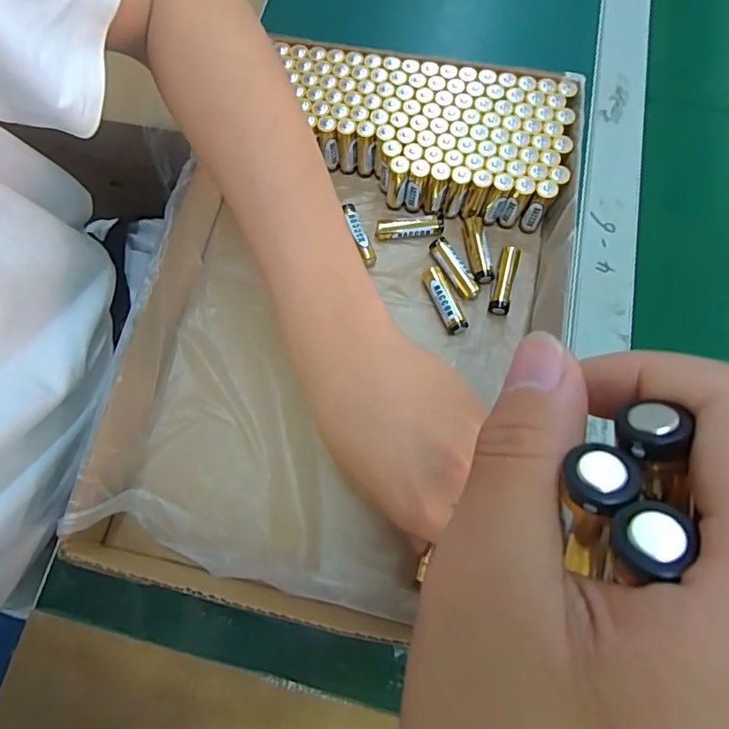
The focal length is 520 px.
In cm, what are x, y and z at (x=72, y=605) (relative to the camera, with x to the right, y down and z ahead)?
(-17.9, 14.6, 31.5)

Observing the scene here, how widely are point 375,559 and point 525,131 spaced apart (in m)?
0.30

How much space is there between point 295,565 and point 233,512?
0.05 meters

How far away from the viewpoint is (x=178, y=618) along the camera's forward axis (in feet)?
1.05

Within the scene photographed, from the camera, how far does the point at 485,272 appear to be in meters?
0.36

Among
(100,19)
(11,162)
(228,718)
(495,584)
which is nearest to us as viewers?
(495,584)

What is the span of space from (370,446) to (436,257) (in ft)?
0.58

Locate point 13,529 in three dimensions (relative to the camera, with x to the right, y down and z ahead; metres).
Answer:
(-0.192, 0.089, 0.278)

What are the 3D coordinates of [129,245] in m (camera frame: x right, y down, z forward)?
(-0.212, -0.107, 0.444)

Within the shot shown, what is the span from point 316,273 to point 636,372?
170mm

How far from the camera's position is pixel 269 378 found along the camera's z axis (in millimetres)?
351

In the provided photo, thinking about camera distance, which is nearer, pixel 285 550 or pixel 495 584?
pixel 495 584

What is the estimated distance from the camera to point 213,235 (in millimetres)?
375

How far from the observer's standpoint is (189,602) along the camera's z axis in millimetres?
324

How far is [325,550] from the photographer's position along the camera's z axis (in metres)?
0.32

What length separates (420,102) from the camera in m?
0.36

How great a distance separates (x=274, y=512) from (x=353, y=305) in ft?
0.49

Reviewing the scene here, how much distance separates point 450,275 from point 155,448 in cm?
23.2

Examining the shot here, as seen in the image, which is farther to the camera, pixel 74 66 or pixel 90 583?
pixel 90 583

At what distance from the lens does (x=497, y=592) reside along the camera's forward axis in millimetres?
98

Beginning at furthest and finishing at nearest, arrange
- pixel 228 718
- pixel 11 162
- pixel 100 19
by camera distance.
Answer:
1. pixel 228 718
2. pixel 11 162
3. pixel 100 19

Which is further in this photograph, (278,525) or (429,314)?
(429,314)

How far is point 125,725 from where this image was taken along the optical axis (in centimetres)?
29.3
